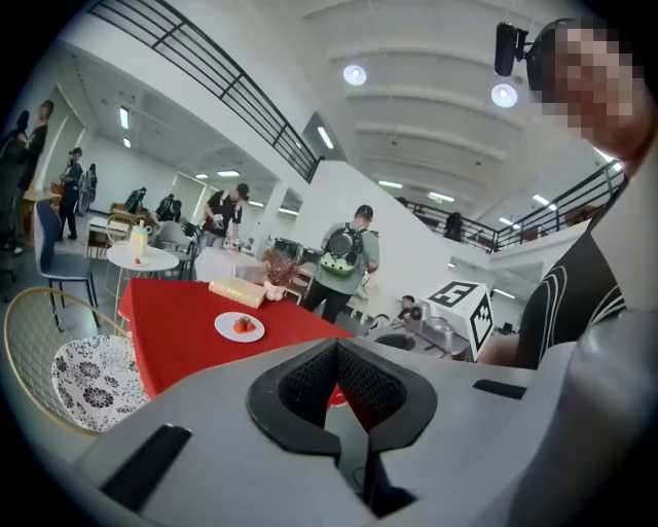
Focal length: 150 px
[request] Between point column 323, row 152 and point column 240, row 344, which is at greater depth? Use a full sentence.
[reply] Out of point column 323, row 152 and point column 240, row 344, the one further from the camera is point column 323, row 152.
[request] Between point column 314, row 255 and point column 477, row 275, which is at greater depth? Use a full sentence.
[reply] Out of point column 314, row 255 and point column 477, row 275, the one further from the camera is point column 477, row 275.
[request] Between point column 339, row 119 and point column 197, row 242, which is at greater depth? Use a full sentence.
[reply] Out of point column 339, row 119 and point column 197, row 242, the one further from the camera is point column 339, row 119.
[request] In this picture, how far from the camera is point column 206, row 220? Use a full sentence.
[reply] Seen from the camera, point column 206, row 220 lies at a depth of 1.62m.
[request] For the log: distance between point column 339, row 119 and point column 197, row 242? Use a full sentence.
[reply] The straight-line distance between point column 339, row 119 and point column 197, row 242 is 5.11m.
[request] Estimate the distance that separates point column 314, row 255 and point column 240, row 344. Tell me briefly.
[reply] Straight-line distance, point column 314, row 255 to point column 240, row 344: 2.27m.
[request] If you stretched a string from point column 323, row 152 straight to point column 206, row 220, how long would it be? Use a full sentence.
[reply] The distance of point column 323, row 152 from point column 206, row 220 is about 4.27m.
